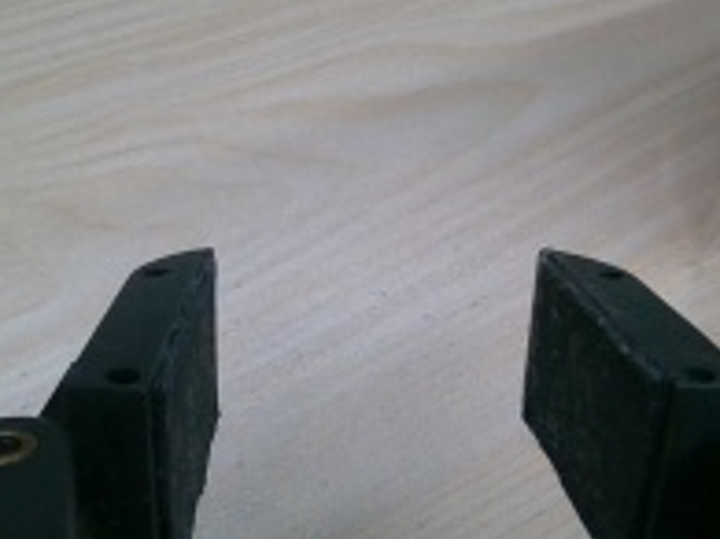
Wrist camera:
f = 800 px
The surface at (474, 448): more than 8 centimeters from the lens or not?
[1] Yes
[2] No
1
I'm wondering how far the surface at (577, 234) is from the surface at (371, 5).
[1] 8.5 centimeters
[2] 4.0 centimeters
1
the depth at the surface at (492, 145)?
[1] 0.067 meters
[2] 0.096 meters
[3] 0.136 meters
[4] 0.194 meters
4
